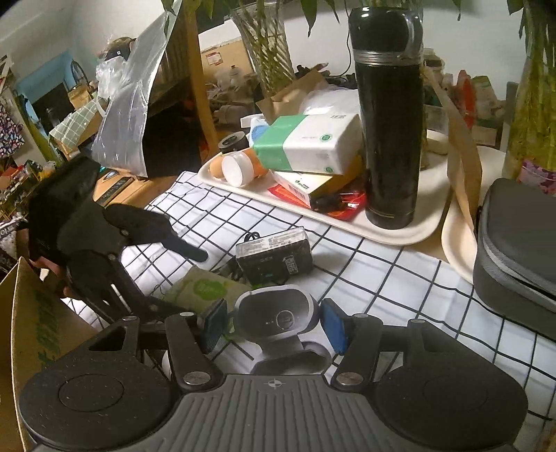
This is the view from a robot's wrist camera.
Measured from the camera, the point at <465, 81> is 15.7 inches away.
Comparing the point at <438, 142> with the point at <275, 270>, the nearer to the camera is the point at <275, 270>.
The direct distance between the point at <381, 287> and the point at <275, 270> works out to 4.3 inches.
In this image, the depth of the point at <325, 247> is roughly 11.7 inches.
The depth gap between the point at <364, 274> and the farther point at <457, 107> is 7.8 inches.
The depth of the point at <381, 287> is 9.5 inches.
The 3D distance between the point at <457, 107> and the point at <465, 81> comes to 3.0 inches.
